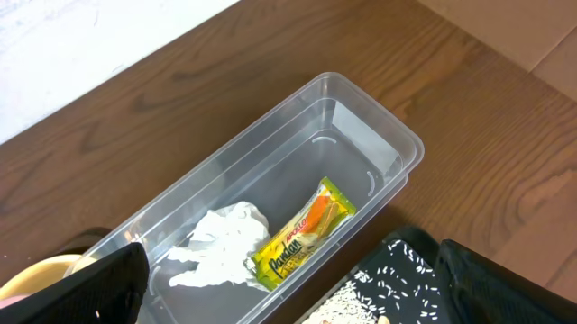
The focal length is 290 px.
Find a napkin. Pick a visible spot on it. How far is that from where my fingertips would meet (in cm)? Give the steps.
Where the fingertips would meet: pixel (285, 267), depth ≈ 9.5 cm
Napkin: pixel (221, 238), depth ≈ 32.0 cm
Ahead = object depth − fingertip depth = 32.0 − 9.5 = 22.5 cm
Right of the fingertips ≈ -7.0 cm
Down from the fingertips ≈ 5.1 cm
Total distance = √(ahead² + right² + down²) = √(22.5² + (-7.0)² + 5.1²) = 24.1 cm
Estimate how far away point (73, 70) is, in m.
0.421
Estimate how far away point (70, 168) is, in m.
0.405
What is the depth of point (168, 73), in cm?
45.9
